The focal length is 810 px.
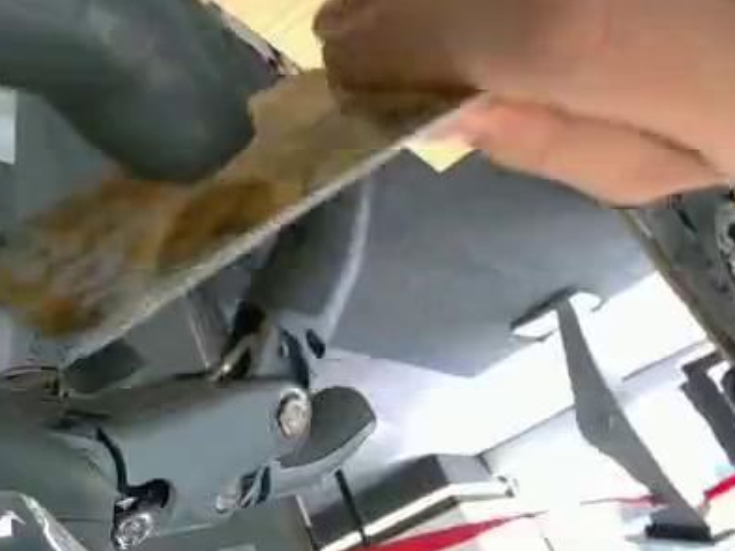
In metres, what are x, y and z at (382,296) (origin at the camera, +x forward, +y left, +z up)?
(2.953, -0.040, -0.070)

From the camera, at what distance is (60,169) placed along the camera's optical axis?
118.8cm

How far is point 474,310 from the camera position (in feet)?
11.557

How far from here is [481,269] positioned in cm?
316.0

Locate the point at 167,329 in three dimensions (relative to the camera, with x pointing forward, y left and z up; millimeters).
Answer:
(1157, 292, -80)

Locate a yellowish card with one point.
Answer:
(161, 230)

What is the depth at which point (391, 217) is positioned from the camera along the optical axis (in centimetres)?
243.9

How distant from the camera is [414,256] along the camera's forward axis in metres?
2.770

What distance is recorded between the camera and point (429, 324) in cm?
343.6

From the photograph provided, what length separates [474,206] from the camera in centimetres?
262.6

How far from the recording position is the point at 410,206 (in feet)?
7.983
